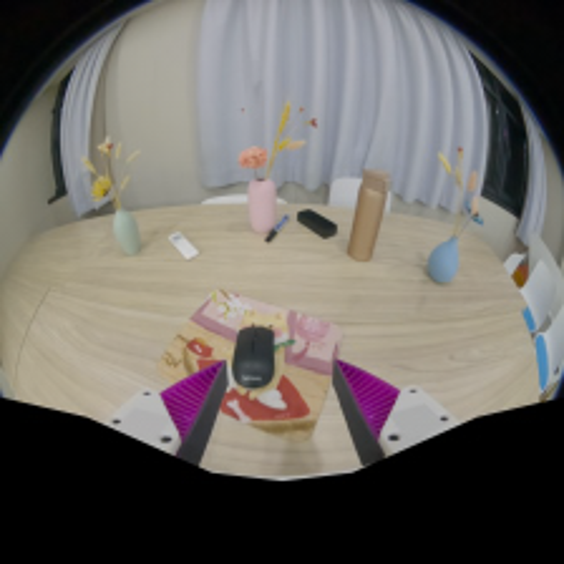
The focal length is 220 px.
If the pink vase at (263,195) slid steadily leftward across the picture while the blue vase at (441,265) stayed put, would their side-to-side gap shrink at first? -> no
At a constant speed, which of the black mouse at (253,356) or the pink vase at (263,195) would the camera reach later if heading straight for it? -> the pink vase
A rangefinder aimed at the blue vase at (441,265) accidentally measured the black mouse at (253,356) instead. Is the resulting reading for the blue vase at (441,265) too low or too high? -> too low
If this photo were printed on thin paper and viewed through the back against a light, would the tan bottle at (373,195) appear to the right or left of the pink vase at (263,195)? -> left
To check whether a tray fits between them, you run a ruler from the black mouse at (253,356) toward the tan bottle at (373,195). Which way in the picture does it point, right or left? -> right
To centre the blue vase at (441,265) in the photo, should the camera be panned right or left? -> right
